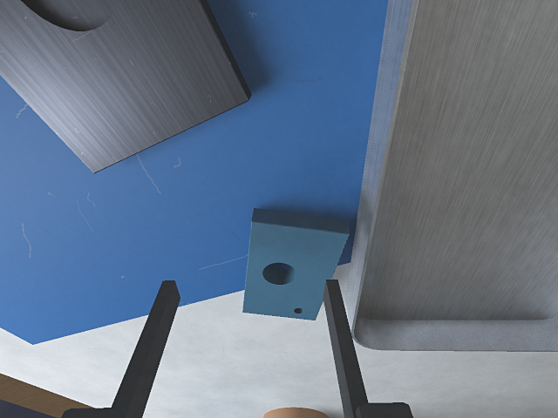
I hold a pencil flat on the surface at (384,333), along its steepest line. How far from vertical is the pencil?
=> 0 degrees
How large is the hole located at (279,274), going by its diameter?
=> 21mm
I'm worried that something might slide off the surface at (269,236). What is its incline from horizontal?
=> 0 degrees
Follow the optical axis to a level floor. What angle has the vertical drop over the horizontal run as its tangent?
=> 53 degrees
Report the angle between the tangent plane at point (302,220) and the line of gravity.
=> 0 degrees
